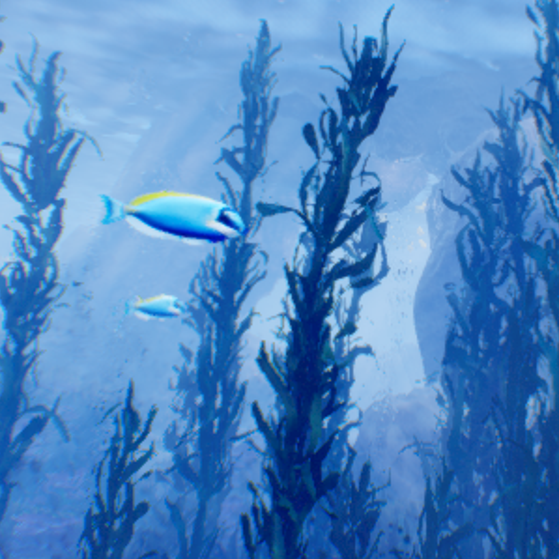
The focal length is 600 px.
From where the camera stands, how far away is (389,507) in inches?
492

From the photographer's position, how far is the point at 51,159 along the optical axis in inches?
375

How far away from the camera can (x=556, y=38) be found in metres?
6.11

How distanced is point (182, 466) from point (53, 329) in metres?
23.8

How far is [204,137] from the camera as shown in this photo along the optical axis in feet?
84.6

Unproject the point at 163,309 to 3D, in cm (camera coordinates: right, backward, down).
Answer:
(-114, -680, 26)

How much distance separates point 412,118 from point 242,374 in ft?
40.1

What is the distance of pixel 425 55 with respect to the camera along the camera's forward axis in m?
16.9

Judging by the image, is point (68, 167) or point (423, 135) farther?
point (423, 135)

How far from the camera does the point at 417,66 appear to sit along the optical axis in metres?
17.8

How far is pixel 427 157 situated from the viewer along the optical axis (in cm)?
2044

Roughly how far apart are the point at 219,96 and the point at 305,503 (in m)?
19.6

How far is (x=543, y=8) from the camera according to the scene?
5.96 meters

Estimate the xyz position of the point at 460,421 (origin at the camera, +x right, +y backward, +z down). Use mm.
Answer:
(2304, -7448, 1754)

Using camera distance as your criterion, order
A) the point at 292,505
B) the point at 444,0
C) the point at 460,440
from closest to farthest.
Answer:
the point at 292,505 → the point at 460,440 → the point at 444,0

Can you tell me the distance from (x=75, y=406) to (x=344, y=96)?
54.9 feet

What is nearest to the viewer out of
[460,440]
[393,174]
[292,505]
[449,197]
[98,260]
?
[292,505]

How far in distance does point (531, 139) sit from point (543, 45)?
128 inches

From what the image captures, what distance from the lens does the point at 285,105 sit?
20.0 metres

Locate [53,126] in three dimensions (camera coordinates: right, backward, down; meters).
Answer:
(-3.18, -9.41, -2.31)

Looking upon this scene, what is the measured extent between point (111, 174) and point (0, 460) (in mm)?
34586

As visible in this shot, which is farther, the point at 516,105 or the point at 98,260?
the point at 98,260

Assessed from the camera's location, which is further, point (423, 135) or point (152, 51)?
point (152, 51)
